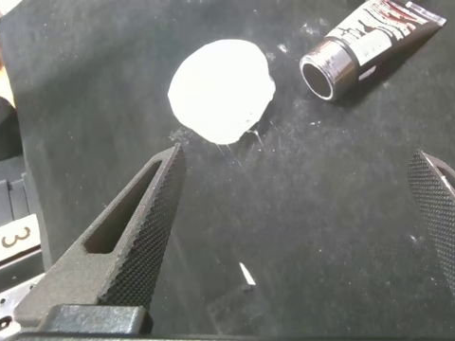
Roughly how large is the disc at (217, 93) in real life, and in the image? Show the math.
True size: about 10.6 cm
Edge pixels: (194, 131), (251, 42)
Size in the image = sqrt((251 - 194)^2 + (131 - 42)^2) = 106 px
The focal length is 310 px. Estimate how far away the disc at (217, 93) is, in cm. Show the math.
Distance from the camera = focal length * true size / size in the image = 310 * 10.6 / 106 = 31.0 cm
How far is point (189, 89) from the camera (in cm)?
31.2
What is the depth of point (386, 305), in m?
0.220
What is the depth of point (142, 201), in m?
0.098
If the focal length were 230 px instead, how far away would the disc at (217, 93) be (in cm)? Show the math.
Distance from the camera = focal length * true size / size in the image = 230 * 10.6 / 106 = 23.0 cm
